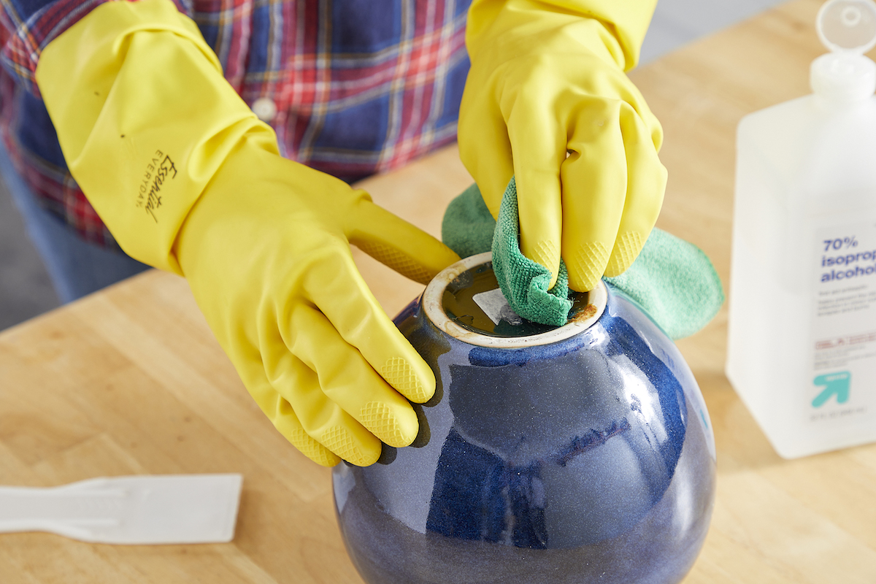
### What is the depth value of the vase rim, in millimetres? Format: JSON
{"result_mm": 523}

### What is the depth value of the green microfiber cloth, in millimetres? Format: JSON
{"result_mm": 601}

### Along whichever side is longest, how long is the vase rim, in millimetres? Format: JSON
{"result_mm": 70}

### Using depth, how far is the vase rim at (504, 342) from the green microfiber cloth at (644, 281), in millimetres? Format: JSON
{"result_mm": 105}

